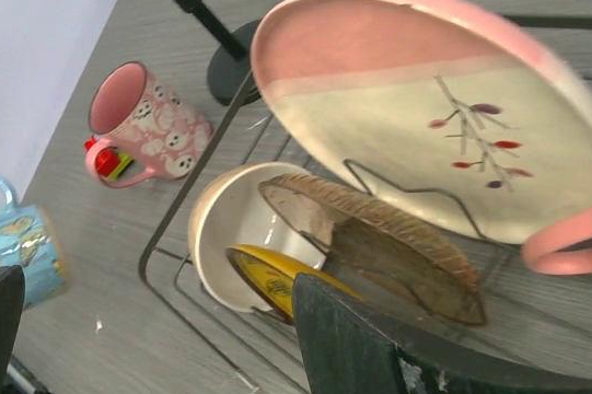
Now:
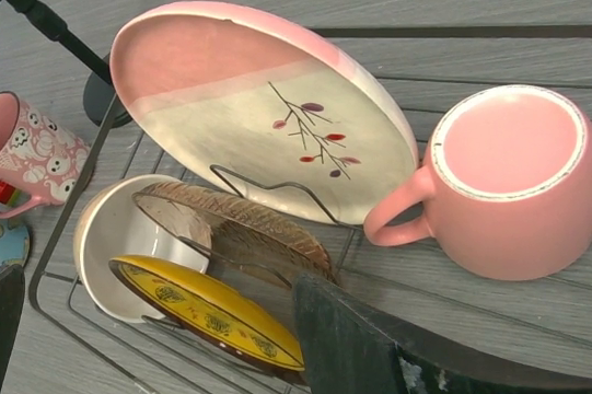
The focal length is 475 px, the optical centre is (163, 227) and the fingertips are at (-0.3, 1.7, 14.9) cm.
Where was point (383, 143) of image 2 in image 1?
[573, 159]
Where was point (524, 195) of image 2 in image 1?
out of view
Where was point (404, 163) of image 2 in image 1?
out of view
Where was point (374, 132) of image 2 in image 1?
[564, 145]
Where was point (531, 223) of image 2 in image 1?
out of view
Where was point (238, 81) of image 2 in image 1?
[398, 72]
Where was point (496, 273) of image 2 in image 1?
out of view
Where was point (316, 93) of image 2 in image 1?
[498, 94]
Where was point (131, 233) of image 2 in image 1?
[246, 218]
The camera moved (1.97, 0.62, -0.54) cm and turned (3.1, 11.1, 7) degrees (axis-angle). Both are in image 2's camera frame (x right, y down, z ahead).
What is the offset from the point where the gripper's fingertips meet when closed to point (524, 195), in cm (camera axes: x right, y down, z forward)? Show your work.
In image 1: out of view, so can't triangulate
Estimated depth ≈ 20.0 cm
Right of the camera ≈ 15.4 cm
Down from the camera ≈ -1.4 cm
From the fingertips = (right, down, depth) − fingertips = (15.4, -1.4, 20.0) − (-0.3, 1.7, 14.9) = (15.7, -3.1, 5.1) cm
Would the fingertips close on that exact spot? no
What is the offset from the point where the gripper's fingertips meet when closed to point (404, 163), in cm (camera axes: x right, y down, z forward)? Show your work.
In image 1: out of view, so can't triangulate
Estimated depth ≈ 24.9 cm
Right of the camera = (x − centre x) × depth / focal length = (404 − 163) × 24.9 / 475 = 12.6 cm
Down from the camera = (y − centre y) × depth / focal length = (163 − 227) × 24.9 / 475 = -3.4 cm
From the fingertips = (right, down, depth) − fingertips = (12.6, -3.4, 24.9) − (-0.3, 1.7, 14.9) = (12.9, -5.1, 10.0) cm
Would the fingertips close on that exact spot? no
